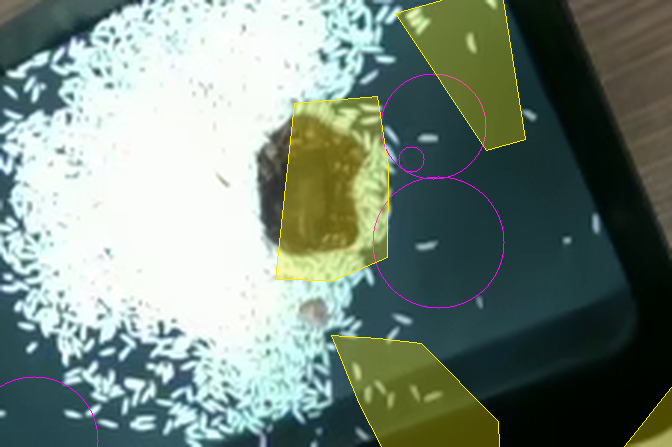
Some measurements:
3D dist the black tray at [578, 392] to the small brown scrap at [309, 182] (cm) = 11.1
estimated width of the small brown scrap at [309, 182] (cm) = 3.0
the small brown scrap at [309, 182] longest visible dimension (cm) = 4.6
